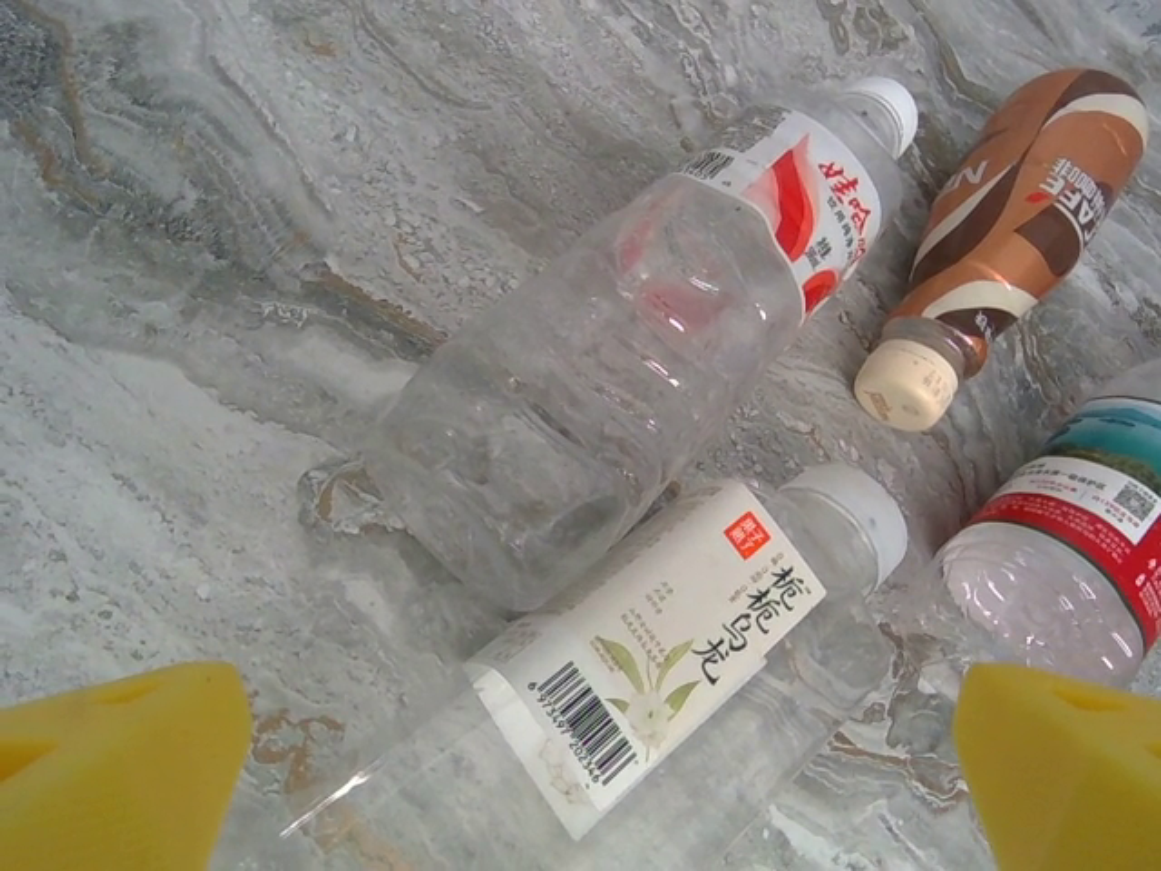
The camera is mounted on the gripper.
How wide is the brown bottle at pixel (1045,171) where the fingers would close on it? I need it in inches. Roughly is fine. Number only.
2
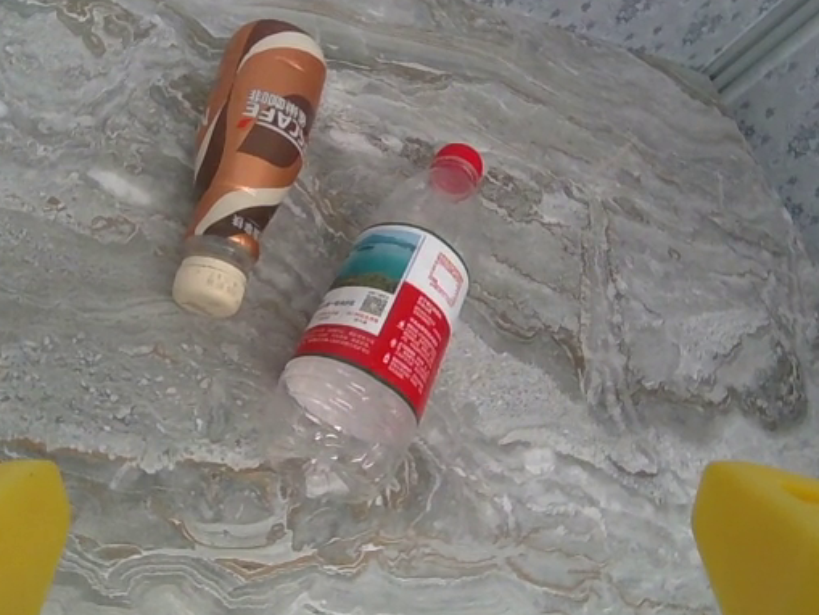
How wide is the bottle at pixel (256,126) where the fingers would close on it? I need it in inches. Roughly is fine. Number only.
2
